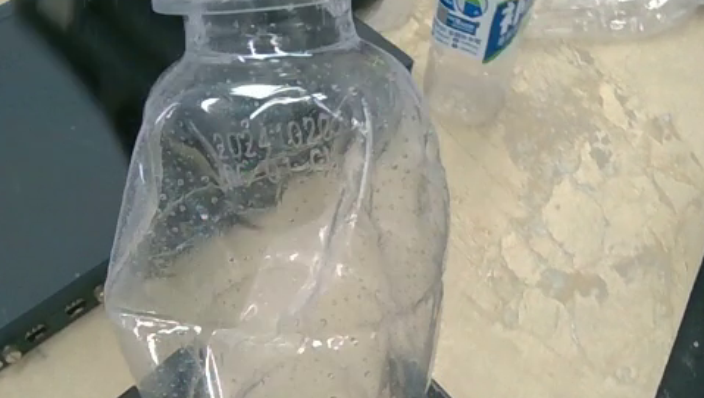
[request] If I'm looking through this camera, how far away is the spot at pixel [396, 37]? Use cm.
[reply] 60.2 centimeters.
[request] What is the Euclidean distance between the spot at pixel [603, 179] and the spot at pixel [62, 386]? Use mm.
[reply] 427 millimeters.
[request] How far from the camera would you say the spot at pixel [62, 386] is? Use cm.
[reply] 40.3 centimeters.
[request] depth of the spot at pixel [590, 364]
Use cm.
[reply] 41.9 centimeters.
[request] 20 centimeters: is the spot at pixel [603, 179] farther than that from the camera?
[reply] Yes.
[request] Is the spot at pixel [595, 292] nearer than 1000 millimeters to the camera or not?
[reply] Yes.
